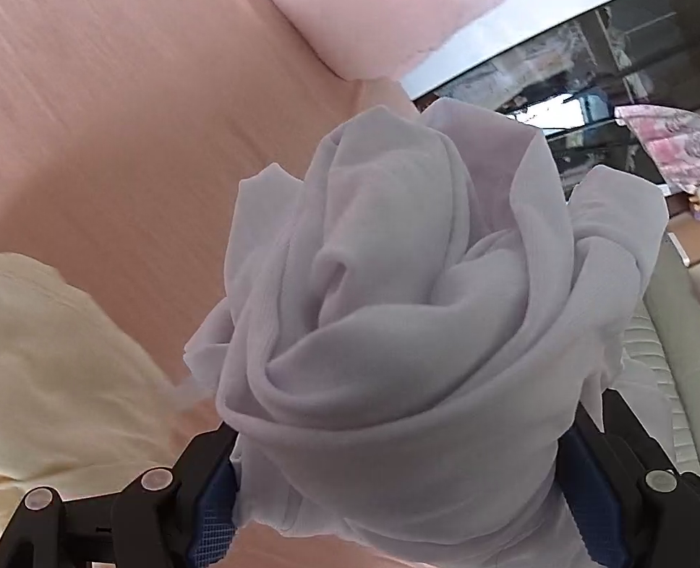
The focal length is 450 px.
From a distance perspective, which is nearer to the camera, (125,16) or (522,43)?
(125,16)

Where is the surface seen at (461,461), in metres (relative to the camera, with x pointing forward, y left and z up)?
(0.075, -0.019, -0.032)

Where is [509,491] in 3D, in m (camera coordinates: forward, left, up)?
(0.079, -0.031, -0.042)

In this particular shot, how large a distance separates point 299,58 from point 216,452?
693 mm

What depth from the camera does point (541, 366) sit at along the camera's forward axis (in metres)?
0.07

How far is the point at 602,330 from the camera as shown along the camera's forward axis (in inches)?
2.92

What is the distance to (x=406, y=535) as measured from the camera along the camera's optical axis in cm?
8.0

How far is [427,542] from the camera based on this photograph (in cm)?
8.2

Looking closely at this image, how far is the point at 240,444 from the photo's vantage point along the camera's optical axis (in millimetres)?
91

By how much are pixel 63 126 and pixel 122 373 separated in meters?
0.18

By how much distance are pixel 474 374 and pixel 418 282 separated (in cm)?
1.9

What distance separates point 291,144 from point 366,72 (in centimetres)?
32.1

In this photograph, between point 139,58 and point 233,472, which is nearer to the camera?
point 233,472

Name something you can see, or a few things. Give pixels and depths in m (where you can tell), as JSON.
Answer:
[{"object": "pink bed", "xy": [37, 79]}, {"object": "pale grey-white garment", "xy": [413, 311], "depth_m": 0.073}, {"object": "mirrored wardrobe", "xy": [615, 66], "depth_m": 1.629}, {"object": "crumpled cream garment", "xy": [8, 383]}]

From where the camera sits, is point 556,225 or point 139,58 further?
point 139,58

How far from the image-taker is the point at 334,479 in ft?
0.26

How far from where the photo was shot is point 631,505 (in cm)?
6.0

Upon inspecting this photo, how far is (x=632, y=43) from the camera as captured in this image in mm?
1530
